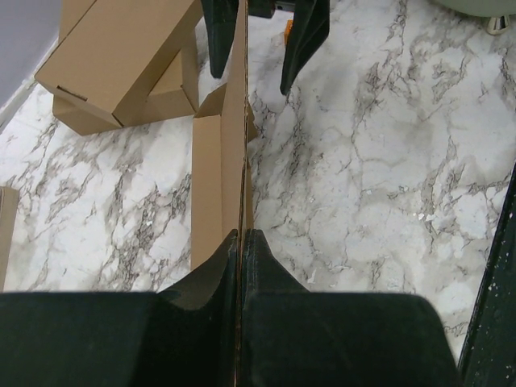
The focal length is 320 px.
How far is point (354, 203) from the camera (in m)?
0.40
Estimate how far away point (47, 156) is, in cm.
47.1
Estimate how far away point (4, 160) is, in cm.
47.8
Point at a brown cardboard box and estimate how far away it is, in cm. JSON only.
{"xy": [108, 64], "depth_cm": 39.0}
